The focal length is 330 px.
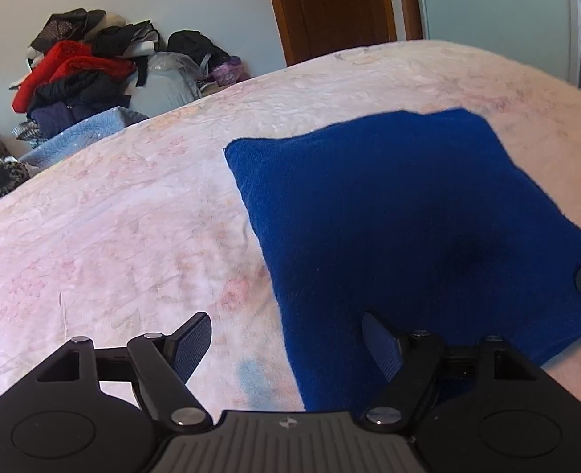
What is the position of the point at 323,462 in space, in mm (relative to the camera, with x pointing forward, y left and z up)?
(47, -6, -38)

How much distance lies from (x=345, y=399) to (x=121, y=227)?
0.279 meters

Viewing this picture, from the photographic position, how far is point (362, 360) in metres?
0.135

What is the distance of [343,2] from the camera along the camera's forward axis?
6.395 ft

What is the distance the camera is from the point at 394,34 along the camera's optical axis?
216.4 centimetres

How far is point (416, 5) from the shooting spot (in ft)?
3.555

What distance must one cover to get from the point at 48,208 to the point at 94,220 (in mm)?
147

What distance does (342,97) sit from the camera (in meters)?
0.439

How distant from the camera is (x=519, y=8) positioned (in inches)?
24.61

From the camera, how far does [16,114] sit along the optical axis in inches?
70.47

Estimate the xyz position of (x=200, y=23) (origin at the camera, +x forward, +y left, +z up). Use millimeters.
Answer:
(1848, 599, 1424)

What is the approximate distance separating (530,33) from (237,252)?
102.7cm

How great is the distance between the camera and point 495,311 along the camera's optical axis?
5.45 inches

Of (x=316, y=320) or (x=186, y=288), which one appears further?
(x=186, y=288)

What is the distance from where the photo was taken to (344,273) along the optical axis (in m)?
0.165

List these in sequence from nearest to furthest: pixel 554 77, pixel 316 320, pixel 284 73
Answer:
1. pixel 316 320
2. pixel 554 77
3. pixel 284 73

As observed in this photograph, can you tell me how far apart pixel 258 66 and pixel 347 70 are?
1884mm

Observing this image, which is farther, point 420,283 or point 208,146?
point 208,146

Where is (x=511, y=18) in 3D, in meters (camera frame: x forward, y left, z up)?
(0.681, -0.671, 0.660)

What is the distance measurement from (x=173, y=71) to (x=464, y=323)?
1.873 m

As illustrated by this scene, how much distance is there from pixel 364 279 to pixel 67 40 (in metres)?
1.830

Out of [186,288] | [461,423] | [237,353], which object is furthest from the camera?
[186,288]

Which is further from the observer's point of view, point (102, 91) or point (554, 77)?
point (102, 91)
